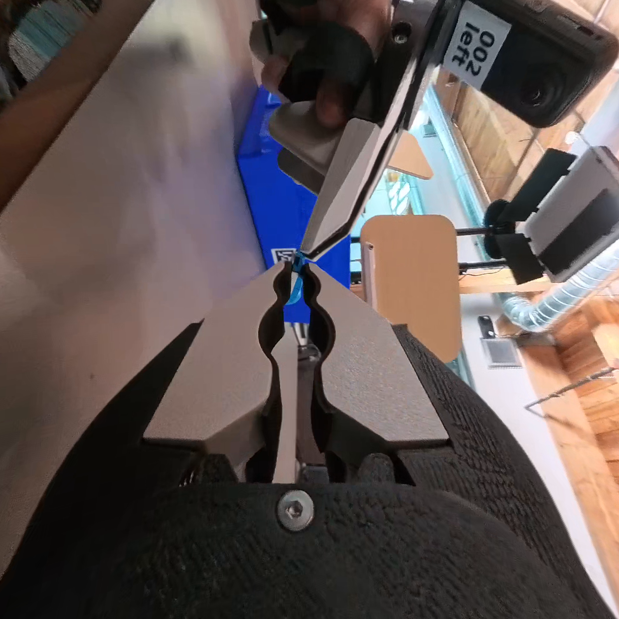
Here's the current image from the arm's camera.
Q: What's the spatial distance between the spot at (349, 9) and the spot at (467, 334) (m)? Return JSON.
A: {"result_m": 4.621}
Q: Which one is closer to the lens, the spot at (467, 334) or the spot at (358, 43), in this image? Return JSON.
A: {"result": "spot at (358, 43)"}
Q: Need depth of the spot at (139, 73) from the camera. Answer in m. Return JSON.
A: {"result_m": 0.136}
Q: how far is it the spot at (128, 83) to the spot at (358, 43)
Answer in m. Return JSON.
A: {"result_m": 0.102}
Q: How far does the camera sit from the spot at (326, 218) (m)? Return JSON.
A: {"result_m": 0.145}
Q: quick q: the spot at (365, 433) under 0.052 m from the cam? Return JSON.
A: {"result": false}
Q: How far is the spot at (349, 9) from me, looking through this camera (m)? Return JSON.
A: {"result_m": 0.143}
